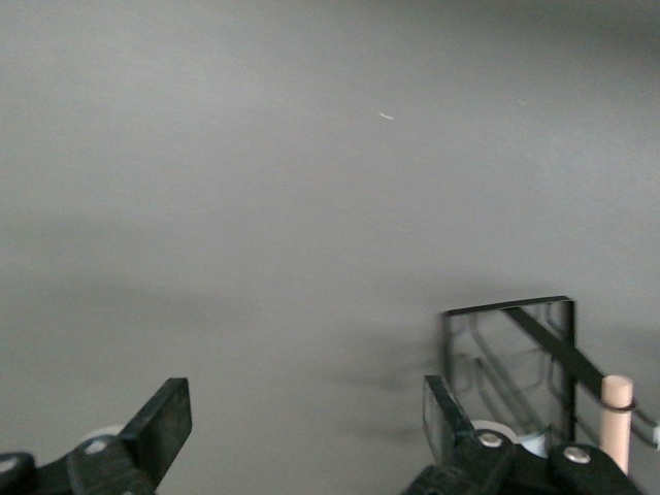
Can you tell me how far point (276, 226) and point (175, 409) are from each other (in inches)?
11.00

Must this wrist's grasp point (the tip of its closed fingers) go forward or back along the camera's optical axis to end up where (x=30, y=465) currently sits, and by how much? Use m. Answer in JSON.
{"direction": "back", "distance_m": 0.064}

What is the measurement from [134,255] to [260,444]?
254 mm

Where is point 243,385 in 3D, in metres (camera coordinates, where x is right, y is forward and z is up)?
(-0.099, 0.442, -0.148)

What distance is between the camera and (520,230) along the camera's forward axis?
0.402 metres

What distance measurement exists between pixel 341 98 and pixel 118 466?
0.351 meters

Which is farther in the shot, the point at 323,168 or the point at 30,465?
the point at 323,168

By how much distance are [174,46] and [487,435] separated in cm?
40.6

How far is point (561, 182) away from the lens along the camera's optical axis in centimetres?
39.2

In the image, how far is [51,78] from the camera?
37.9 centimetres

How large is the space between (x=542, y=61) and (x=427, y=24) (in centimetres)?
11.4

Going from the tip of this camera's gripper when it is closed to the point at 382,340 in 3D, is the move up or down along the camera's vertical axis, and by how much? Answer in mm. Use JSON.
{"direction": "down", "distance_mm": 33}

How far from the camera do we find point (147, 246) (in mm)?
411

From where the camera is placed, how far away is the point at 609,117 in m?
0.378

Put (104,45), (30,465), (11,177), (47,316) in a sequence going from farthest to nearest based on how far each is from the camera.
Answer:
(47,316) > (11,177) > (104,45) > (30,465)

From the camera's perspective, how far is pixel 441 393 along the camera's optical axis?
0.133 metres

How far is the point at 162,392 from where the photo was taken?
0.138 metres

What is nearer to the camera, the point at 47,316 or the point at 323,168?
the point at 323,168

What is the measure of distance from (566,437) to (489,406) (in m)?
0.097

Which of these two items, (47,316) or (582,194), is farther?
(47,316)

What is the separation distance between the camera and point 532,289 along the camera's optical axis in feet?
1.358

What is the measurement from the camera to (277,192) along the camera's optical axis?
0.398 m

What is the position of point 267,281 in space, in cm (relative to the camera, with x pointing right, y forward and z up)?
(-6.8, 41.7, -3.0)

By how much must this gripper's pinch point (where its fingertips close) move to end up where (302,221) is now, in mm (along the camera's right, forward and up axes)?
(-21, 240, 93)

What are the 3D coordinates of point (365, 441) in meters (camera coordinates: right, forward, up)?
(0.037, 0.455, -0.217)

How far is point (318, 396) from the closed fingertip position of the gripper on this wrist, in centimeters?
29.7

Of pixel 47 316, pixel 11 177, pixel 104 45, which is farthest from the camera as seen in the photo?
pixel 47 316
